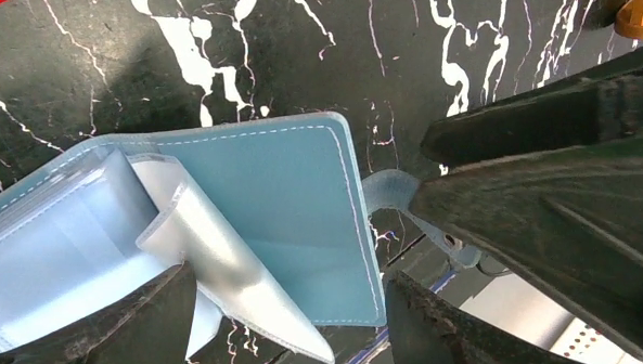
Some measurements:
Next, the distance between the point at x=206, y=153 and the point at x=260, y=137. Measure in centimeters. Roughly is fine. Estimated: 2 centimeters.
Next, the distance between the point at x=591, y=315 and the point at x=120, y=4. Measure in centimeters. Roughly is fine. Estimated: 16 centimeters.
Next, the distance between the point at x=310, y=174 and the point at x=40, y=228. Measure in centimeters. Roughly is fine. Estimated: 8 centimeters.
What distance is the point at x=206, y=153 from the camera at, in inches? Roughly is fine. Maybe 6 inches.
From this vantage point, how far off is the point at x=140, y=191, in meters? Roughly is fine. Its depth is about 0.15 meters.
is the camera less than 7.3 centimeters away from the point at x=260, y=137 no
